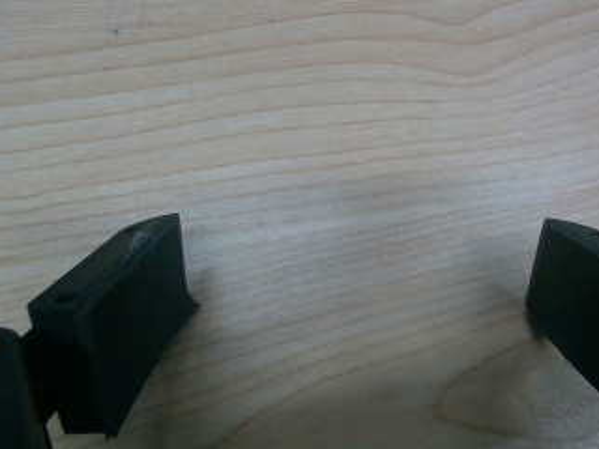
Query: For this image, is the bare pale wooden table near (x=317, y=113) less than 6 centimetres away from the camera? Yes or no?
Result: no
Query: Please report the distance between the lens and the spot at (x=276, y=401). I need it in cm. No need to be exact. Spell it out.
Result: nine centimetres
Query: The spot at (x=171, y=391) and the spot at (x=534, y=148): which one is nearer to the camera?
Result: the spot at (x=171, y=391)
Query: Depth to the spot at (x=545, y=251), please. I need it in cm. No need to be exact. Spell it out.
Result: eight centimetres
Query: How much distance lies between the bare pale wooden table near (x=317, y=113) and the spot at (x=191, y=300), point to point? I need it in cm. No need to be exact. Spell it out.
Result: seven centimetres
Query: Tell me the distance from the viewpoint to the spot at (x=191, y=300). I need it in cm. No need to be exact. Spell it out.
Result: ten centimetres
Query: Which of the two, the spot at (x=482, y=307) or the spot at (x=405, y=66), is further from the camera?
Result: the spot at (x=405, y=66)
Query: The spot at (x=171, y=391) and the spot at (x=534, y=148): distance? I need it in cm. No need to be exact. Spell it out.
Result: twelve centimetres
